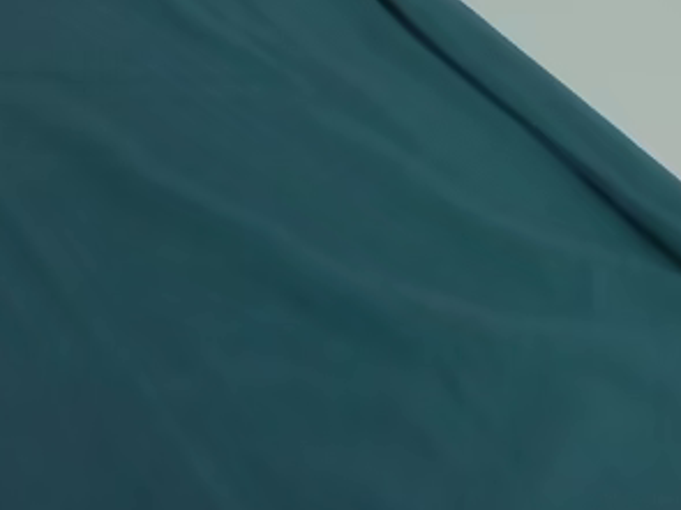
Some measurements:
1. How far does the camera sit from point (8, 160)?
about 46.4 centimetres
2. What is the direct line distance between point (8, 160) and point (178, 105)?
about 8.6 centimetres
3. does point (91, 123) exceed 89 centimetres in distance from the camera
no
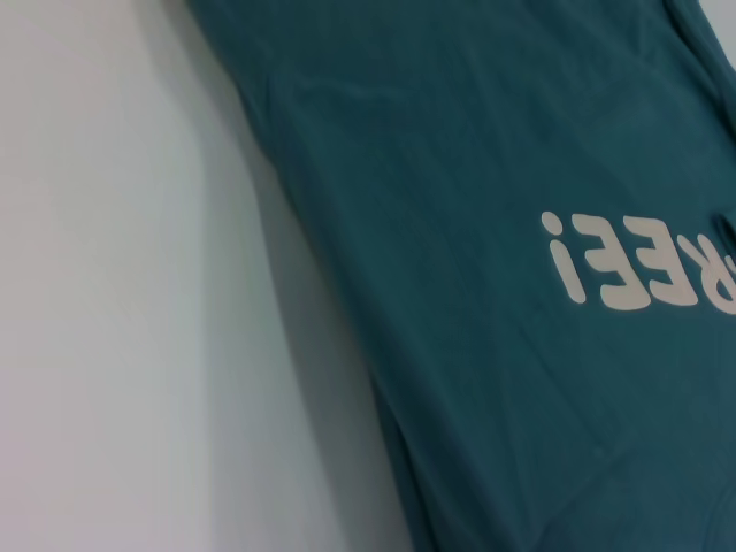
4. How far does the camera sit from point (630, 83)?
about 45.7 centimetres
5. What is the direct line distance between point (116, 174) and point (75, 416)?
about 8.8 centimetres
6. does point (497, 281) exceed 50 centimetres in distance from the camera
no
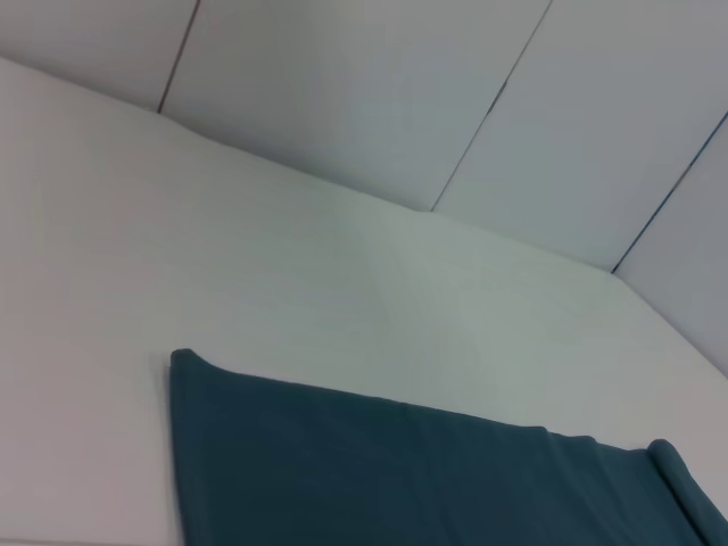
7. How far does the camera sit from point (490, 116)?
about 91.2 centimetres
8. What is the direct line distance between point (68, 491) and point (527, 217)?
about 82.8 centimetres
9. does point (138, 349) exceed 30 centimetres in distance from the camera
yes
